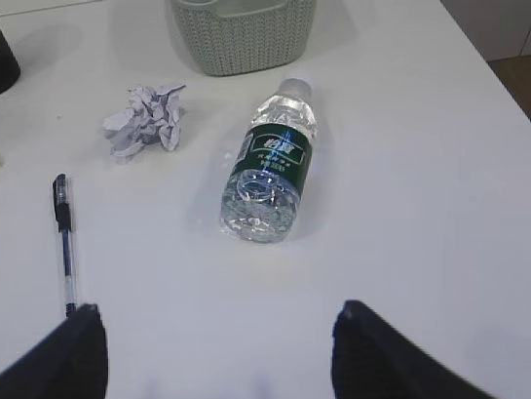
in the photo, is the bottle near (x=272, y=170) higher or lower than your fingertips higher
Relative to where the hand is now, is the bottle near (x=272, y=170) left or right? right
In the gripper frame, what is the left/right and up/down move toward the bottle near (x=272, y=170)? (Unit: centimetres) right by 4.7, then down by 4.6
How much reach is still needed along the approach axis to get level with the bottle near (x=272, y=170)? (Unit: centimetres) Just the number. 24.5
